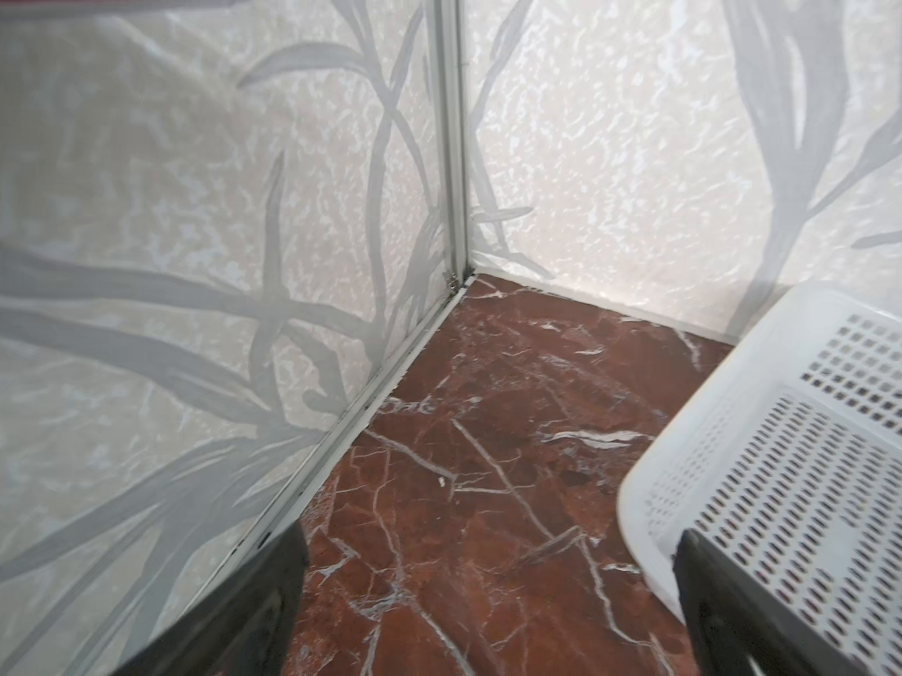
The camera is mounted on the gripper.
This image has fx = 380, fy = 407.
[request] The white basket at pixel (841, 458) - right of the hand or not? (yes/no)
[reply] yes
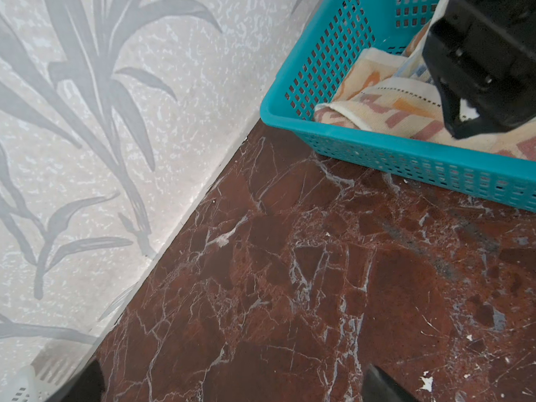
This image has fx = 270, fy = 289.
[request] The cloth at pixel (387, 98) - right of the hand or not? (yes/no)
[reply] yes
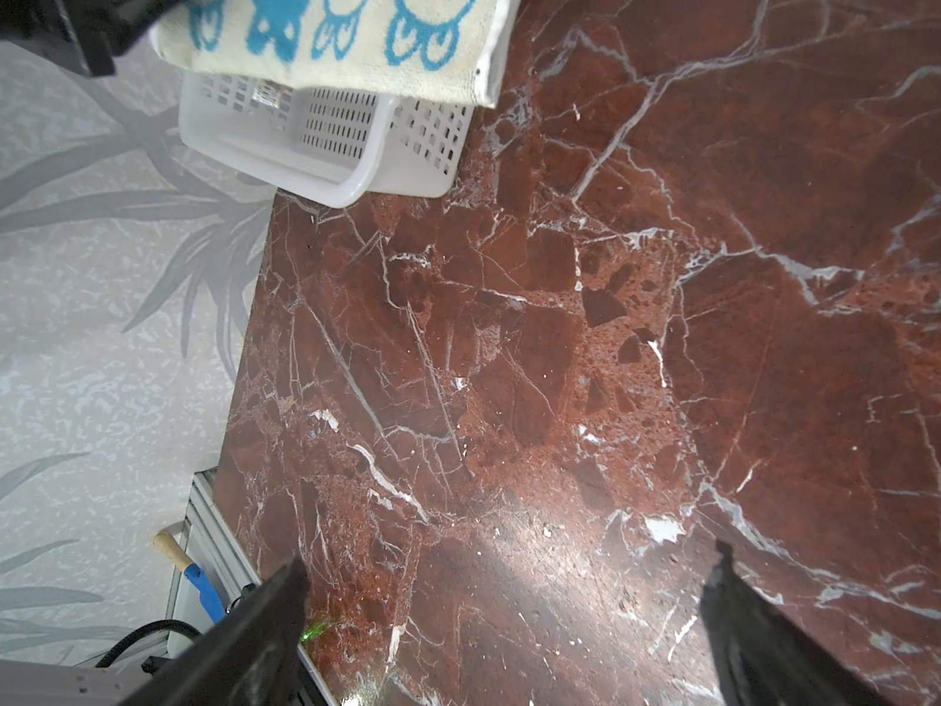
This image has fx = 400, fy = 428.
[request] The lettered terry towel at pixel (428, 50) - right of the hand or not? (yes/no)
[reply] no
